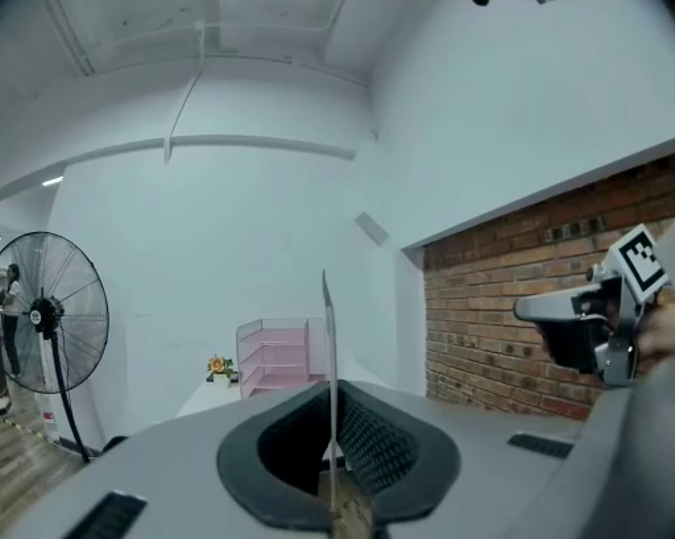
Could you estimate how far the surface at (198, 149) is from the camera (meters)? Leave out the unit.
1.001

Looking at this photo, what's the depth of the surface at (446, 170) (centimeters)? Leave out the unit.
78.4

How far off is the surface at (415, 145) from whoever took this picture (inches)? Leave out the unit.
38.0

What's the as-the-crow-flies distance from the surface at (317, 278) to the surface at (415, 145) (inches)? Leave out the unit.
36.0

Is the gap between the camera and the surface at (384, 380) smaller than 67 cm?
No

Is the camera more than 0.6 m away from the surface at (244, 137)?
Yes

